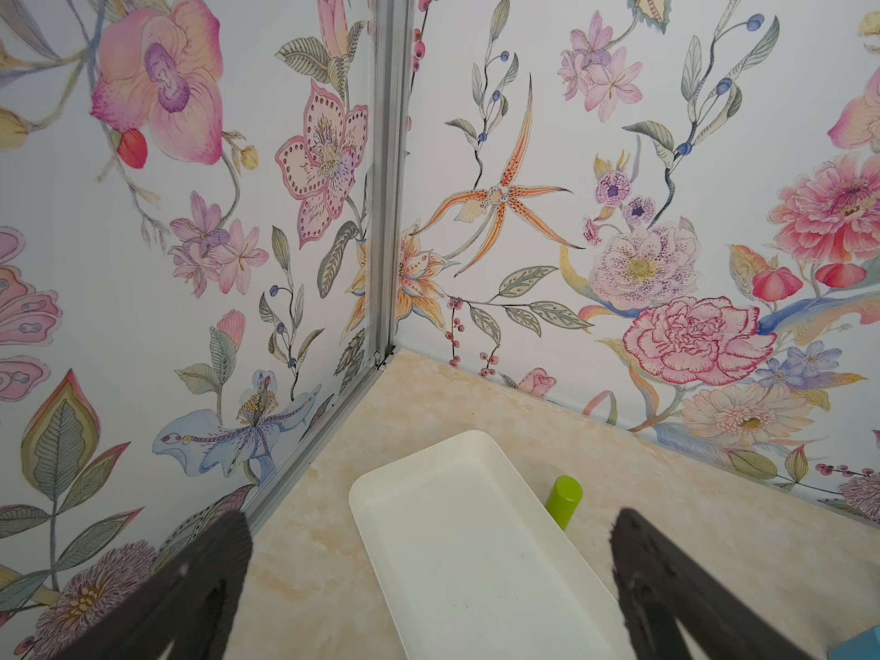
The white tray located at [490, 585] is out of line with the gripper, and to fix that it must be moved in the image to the left.
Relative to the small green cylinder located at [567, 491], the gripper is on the left.
